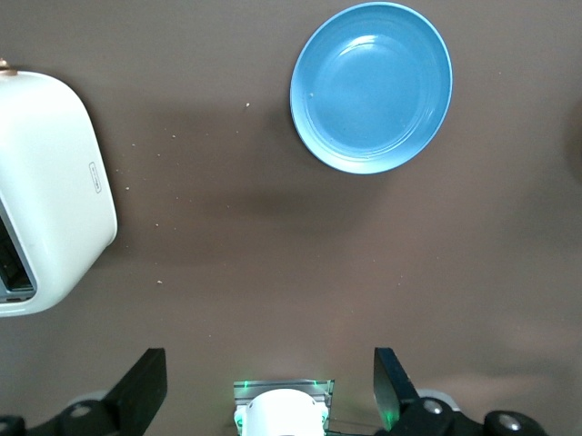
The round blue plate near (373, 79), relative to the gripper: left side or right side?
right

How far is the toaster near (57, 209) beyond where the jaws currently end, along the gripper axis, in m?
0.186 m

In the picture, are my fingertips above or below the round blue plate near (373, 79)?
below

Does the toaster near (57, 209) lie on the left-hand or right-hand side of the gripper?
left

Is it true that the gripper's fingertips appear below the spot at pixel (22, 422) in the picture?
no

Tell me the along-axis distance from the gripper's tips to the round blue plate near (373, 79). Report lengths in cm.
29.0 cm

